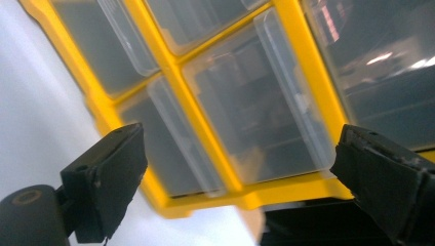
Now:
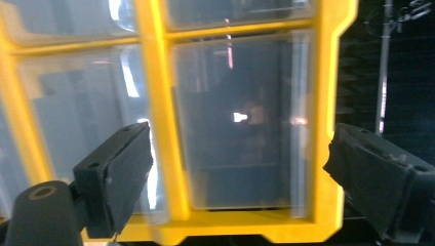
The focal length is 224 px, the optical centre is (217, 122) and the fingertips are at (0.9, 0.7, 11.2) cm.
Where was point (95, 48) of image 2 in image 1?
[238, 30]
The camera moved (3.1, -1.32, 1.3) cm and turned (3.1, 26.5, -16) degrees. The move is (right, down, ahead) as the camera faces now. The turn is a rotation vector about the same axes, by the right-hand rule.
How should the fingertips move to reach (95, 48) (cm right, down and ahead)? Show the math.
Match in image 1: (238, 30)
Lens distortion: small
Corrected for the turn = (238, 30) rotated by (-3.1, -26.5, 16) degrees = (157, 35)
Disparity in x = 157 - 95 = 62 px
Pixels from centre = 157 - 217 = -60 px
Depth = (focal length * move right - pixels from centre * move ahead) / disparity = (224 * 3.1 - (-60) * 1.3) / 62 = (694.4 - (-78)) / 62 = 772.4 / 62 = 12.5 cm
Right of the camera = (x - centre x) * depth / focal length = (95 - 217) * 12.5 / 224 = -6.8 cm
Down from the camera = (y - centre y) * depth / focal length = (48 - 122) * 12.5 / 224 = -4.1 cm
Offset = (right, down, depth) - fingertips = (-6.8, -4.1, 12.5) - (0.9, 0.7, 11.2) = (-7.7, -4.8, 1.3) cm
Between the fingers? no
